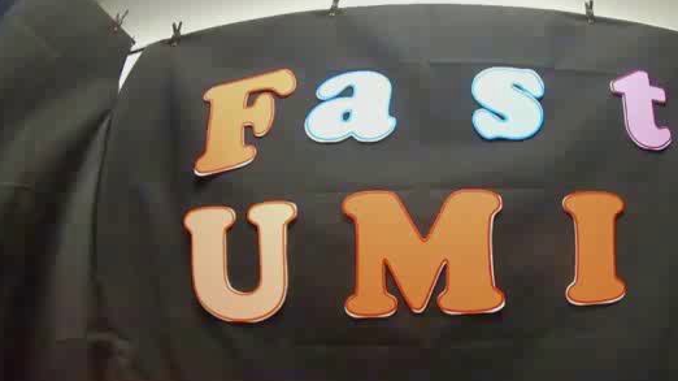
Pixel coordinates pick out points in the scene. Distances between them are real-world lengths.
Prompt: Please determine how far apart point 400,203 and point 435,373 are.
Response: 18 inches.

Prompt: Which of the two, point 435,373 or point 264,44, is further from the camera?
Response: Point 264,44.

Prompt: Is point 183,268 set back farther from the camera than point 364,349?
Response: Yes.

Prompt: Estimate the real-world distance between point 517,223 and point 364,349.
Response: 20 inches.

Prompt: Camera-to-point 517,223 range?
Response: 37 inches.

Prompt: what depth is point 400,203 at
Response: 40 inches.

